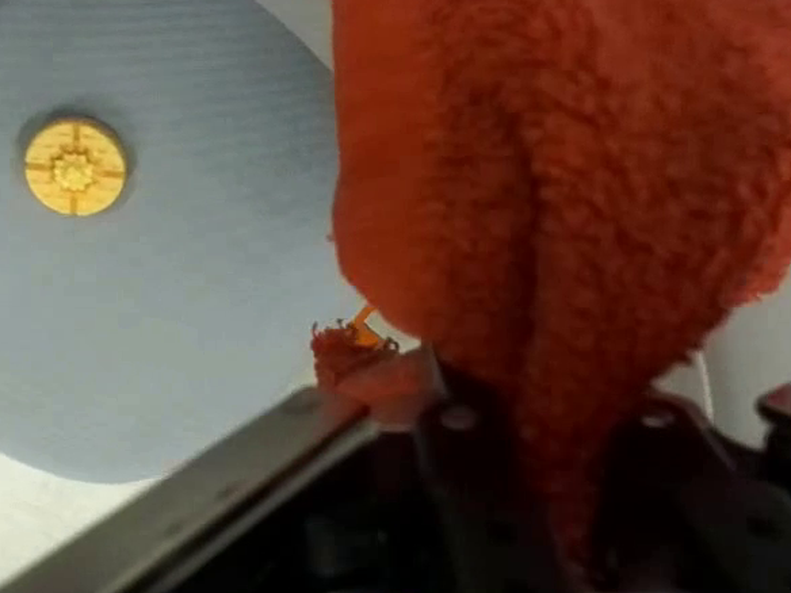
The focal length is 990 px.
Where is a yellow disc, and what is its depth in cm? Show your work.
Position in the image: (72, 161)
Edge pixels: (25, 166), (126, 166)
Span in the image = 126 - 25 = 101 px
Real span ≈ 7.2 cm
Depth = focal length * real span / span in the image = 990 * 7.2 / 101 = 70.6 cm
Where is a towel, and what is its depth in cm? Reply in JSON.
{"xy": [644, 209], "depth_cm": 13.3}
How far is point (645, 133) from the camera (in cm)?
13.5
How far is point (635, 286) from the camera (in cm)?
13.3
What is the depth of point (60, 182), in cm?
71.4
